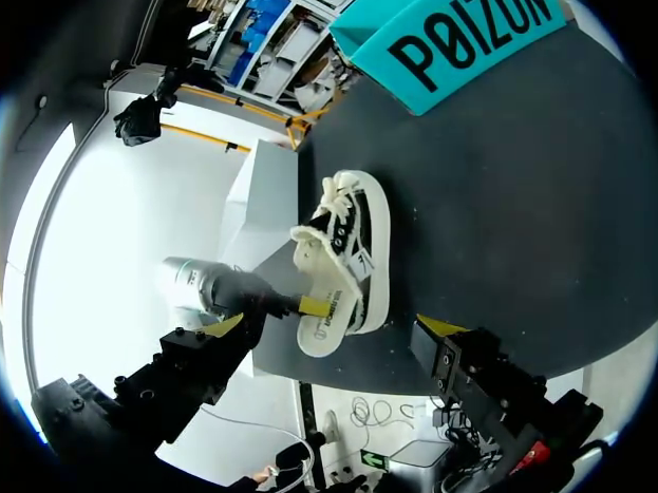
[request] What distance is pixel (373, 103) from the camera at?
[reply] ~40.5 cm
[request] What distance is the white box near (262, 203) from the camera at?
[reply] ~52.4 cm
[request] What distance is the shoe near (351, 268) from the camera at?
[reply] ~28.6 cm
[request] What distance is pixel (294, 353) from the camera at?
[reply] ~48.6 cm
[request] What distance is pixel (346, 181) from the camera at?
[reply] ~34.8 cm
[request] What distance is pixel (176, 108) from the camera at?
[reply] ~145.7 cm
